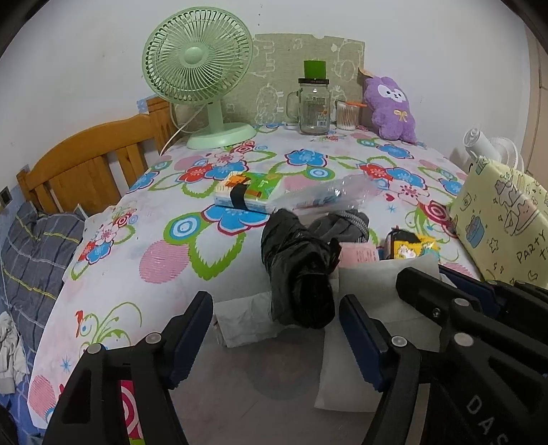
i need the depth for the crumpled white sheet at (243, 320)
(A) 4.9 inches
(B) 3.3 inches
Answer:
A
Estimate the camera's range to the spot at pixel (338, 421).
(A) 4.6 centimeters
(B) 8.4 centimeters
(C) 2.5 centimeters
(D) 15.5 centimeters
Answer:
B
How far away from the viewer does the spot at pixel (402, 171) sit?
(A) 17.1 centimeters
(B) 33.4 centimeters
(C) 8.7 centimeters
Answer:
B
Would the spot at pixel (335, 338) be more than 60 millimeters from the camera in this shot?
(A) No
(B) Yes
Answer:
B
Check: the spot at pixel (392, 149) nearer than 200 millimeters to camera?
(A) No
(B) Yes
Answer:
A
